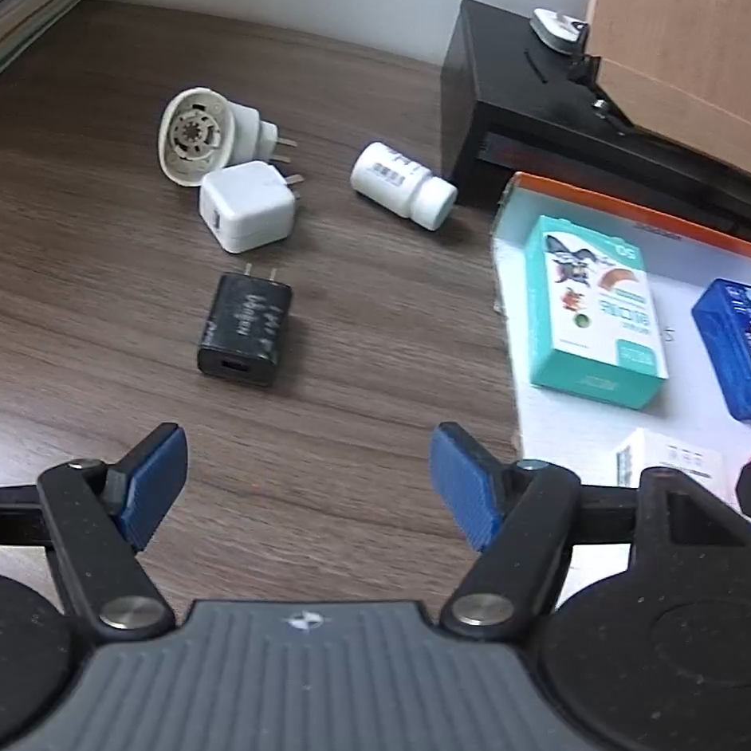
To push the small white bottle located at 403,186 away from the round plug adapter, which side of the small white bottle located at 403,186 does my hand go on, right or left, from the camera's view?
[a] right
[b] left
Answer: [b]
If I poke the right side of the white cube charger located at 245,210, as seen in the image, does it move closer to the small white bottle located at 403,186?
[a] no
[b] yes
Answer: [a]
Which direction, left or right, would a camera pan that heads toward the black charger located at 245,331?
[a] right
[b] left
Answer: [b]
